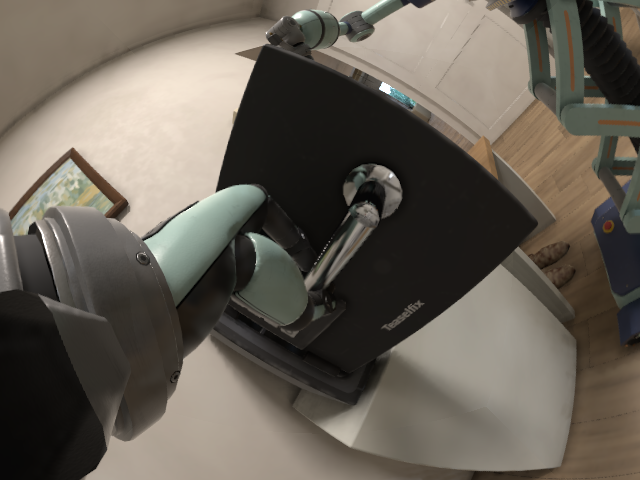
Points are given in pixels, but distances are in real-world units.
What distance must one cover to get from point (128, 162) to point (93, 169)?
14.7cm

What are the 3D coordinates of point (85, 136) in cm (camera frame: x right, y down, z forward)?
(-104.9, -46.3, 67.3)

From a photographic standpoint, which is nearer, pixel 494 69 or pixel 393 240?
pixel 393 240

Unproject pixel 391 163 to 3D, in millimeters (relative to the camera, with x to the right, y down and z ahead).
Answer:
(46, -49, 149)

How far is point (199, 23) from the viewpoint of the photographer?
1.463 m

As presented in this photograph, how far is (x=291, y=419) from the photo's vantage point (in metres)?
0.505

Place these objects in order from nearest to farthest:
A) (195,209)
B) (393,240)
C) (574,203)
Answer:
(195,209) → (393,240) → (574,203)

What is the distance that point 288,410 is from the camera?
1.691 ft

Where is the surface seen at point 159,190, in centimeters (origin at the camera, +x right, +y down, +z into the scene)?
(-53.3, -16.5, 68.8)

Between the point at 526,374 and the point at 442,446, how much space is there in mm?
290

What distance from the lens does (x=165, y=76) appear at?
3.274ft

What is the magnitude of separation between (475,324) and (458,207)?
33.7cm

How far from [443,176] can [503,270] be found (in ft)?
1.616

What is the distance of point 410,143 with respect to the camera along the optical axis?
13.8 cm

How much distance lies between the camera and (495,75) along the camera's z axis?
4.567 ft

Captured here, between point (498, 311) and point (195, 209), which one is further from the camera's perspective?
point (498, 311)

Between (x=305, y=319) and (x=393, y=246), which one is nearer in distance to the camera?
(x=305, y=319)

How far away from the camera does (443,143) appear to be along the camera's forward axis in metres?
0.131

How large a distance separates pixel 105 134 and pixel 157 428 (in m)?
1.114

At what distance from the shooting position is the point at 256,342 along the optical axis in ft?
0.940

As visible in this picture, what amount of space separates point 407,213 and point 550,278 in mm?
1061

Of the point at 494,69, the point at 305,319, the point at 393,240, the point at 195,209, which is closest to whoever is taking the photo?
the point at 195,209

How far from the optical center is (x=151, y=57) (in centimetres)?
108.0
